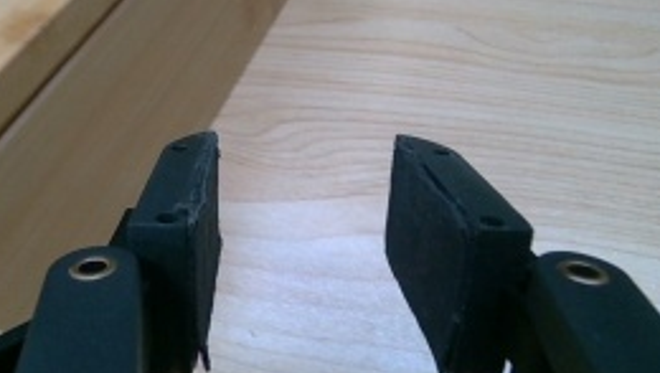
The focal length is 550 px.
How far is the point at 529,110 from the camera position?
21.6 centimetres

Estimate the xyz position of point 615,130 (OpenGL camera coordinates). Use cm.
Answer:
(10.0, 2.0, -20.8)

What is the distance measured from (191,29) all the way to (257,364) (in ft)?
0.381

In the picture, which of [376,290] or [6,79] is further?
[376,290]

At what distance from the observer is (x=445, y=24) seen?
0.250 meters

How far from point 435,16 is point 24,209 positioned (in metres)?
0.193

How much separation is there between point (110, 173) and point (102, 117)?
19 mm

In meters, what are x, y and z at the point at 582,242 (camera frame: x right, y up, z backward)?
(0.077, -0.017, -0.182)

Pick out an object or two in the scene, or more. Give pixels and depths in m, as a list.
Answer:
- box wall [92, 97]: 0.149 m

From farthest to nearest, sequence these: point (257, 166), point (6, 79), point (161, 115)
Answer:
point (257, 166) → point (161, 115) → point (6, 79)

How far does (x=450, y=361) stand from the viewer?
0.082 m

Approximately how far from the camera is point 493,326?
79 millimetres

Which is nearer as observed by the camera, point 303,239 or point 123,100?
point 123,100

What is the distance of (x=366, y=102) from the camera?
0.735ft

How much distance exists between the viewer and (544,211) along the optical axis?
0.621ft

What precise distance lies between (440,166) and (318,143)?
12.5cm

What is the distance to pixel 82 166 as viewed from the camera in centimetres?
15.1

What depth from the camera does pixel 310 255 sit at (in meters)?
0.183
